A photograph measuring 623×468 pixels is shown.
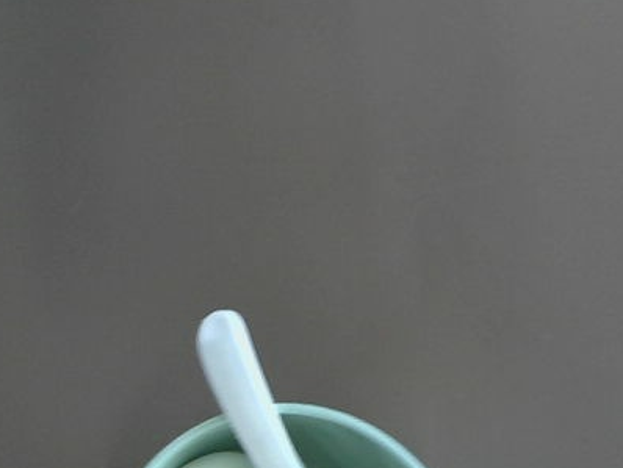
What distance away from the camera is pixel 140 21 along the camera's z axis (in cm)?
34.1

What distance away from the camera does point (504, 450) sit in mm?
285

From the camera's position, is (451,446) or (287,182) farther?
(287,182)

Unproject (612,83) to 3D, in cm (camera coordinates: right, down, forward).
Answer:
(12.3, -6.2, 29.1)

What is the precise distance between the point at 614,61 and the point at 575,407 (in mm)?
142

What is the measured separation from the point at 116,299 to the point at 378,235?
0.396ft

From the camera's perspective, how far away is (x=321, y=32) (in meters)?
0.32

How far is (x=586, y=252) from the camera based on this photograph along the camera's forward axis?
28.6 centimetres

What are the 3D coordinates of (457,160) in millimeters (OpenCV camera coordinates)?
(61, -31, 301)

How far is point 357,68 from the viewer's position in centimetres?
31.5

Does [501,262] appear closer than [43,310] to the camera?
Yes

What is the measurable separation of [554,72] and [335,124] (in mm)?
94

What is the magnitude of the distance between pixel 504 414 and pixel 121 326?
0.17m

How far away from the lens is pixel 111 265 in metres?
0.33

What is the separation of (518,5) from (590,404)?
167mm

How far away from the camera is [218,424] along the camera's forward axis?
10.10 inches

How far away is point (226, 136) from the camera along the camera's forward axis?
0.33 metres

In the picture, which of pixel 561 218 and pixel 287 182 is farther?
pixel 287 182

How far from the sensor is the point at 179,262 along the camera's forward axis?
0.32 m

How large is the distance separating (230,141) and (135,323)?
0.09 metres

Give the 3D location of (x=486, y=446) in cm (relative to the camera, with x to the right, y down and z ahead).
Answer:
(7.0, 8.6, 28.6)
